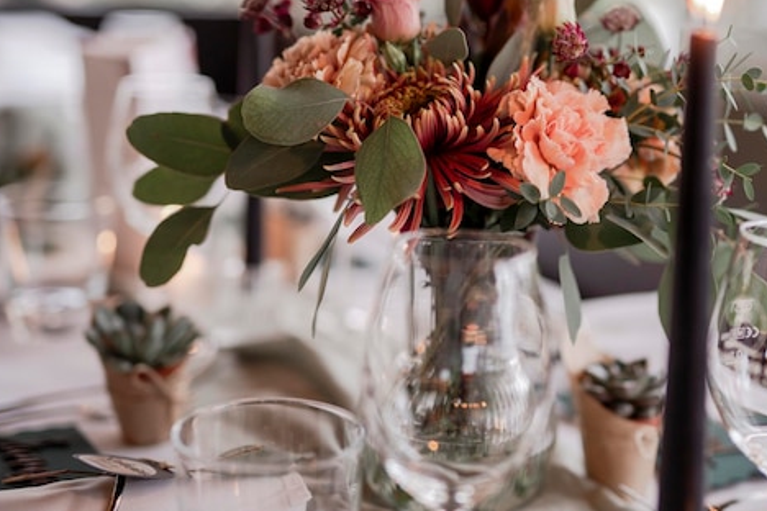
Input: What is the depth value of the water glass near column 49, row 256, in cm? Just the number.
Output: 120.3
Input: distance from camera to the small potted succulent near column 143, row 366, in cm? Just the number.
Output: 99.0
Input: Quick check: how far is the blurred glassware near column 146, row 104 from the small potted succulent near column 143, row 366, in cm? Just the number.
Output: 25.6
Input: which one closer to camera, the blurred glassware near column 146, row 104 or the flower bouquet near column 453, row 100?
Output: flower bouquet
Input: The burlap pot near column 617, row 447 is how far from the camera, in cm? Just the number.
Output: 94.9
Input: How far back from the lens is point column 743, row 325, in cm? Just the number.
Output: 81.5
